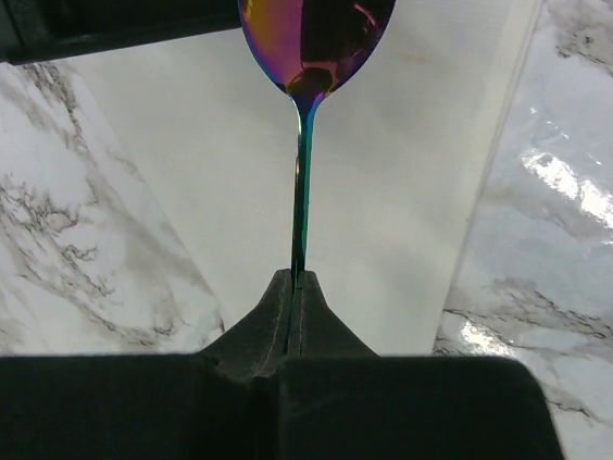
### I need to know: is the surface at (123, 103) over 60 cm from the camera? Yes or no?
No.

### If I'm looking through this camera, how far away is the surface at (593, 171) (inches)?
About 7.1 in from the camera.

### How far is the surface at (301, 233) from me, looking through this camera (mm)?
Looks like 142 mm.

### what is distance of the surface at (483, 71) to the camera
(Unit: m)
Depth: 0.185 m.

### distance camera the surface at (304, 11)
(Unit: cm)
Somewhere near 10.7 cm.

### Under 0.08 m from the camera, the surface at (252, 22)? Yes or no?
No.

